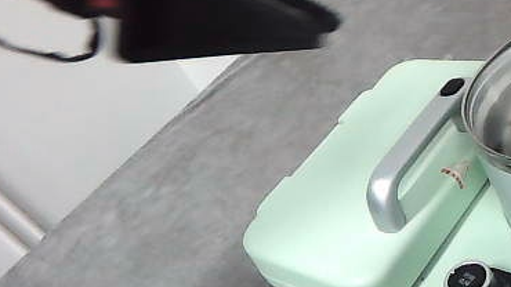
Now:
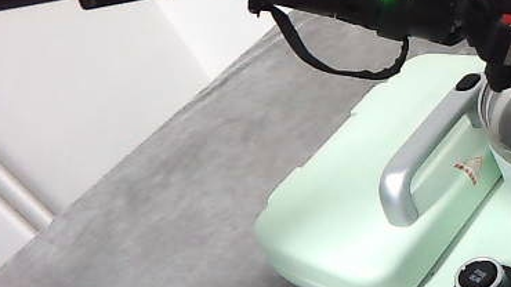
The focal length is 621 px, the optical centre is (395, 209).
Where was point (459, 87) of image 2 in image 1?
[443, 92]
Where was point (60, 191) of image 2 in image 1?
[51, 208]
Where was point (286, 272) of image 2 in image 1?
[278, 282]
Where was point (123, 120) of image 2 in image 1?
[113, 135]
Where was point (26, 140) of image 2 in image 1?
[16, 157]
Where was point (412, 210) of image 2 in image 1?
[400, 216]
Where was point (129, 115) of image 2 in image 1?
[118, 129]
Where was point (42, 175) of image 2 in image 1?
[32, 193]
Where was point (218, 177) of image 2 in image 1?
[208, 189]
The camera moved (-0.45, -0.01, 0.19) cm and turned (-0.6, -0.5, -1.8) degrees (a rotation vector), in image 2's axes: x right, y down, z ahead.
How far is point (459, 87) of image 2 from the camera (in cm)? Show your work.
In image 1: (443, 92)
Lens distortion: small
With the camera's turn undone = (443, 92) rotated by (0.6, 0.5, 1.8) degrees = (452, 87)
Shift in x = 452 − 459 = -7 px, too small to triangulate
Depth by eye ≈ 46.6 cm
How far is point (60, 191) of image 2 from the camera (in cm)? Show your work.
In image 1: (51, 208)
Lens distortion: small
With the camera's turn undone = (51, 208) rotated by (0.6, 0.5, 1.8) degrees = (58, 191)
Shift in x = 58 − 60 = -2 px, too small to triangulate
Depth by eye ≈ 148.8 cm
